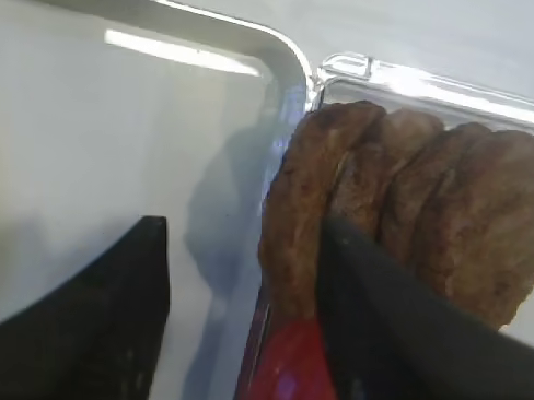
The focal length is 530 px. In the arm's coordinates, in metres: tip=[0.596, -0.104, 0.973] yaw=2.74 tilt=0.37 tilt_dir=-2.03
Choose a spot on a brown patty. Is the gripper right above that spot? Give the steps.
Brown patty: at (486, 234)
Spot straight below the gripper: (237, 197)
Offset right in the picture ≈ 0.102 m
Offset up in the picture ≈ -0.011 m
Picture right, in the arm's axes = (cos(yaw), sin(yaw)) = (cos(2.74), sin(2.74)) = (-0.920, 0.391)
Picture up, in the arm's axes = (-sin(yaw), cos(yaw)) = (-0.391, -0.920)
Move = offset right × picture right + offset up × picture up = 0.102 × (-0.920, 0.391) + (-0.011) × (-0.391, -0.920) = (-0.090, 0.050) m
Goal = tip + move = (0.596, -0.104) + (-0.090, 0.050) = (0.506, -0.054) m
Distance to move = √((-0.090)² + 0.050²) = 0.103 m
Lined up (within 0.02 m)? 0.103 ≥ 0.02, so no
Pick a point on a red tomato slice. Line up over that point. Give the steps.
Red tomato slice: at (291, 392)
Spot straight below the gripper: (237, 197)
Offset right in the picture ≈ 0.020 m
Offset up in the picture ≈ -0.068 m
Picture right, in the arm's axes = (cos(yaw), sin(yaw)) = (cos(2.74), sin(2.74)) = (-0.920, 0.391)
Picture up, in the arm's axes = (-sin(yaw), cos(yaw)) = (-0.391, -0.920)
Move = offset right × picture right + offset up × picture up = 0.020 × (-0.920, 0.391) + (-0.068) × (-0.391, -0.920) = (0.008, 0.070) m
Goal = tip + move = (0.596, -0.104) + (0.008, 0.070) = (0.604, -0.034) m
Distance to move = √(0.008² + 0.070²) = 0.070 m
Lined up before the move (within 0.02 m)? 0.070 ≥ 0.02, so no
